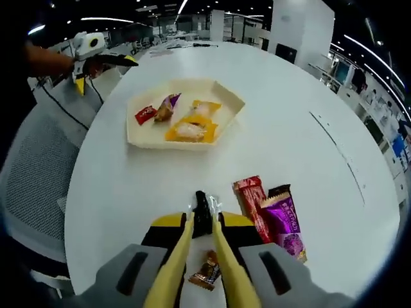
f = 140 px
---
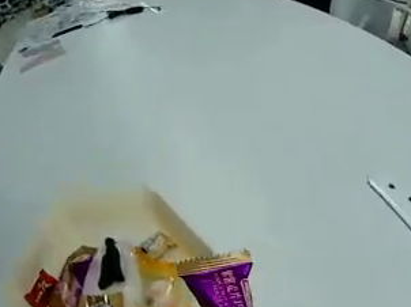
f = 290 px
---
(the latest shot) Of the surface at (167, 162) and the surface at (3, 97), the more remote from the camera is the surface at (3, 97).
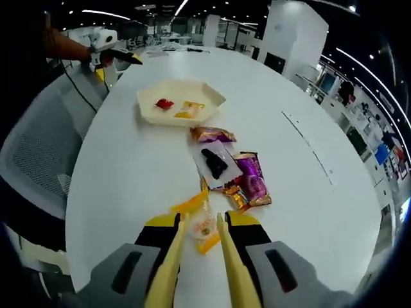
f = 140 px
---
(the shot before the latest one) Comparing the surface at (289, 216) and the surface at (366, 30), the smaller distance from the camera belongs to the surface at (289, 216).
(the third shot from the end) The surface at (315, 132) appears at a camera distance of 22.8 centimeters.
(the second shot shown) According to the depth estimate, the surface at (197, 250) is 25.3 centimeters from the camera.
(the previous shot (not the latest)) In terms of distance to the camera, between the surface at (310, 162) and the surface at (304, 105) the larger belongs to the surface at (304, 105).
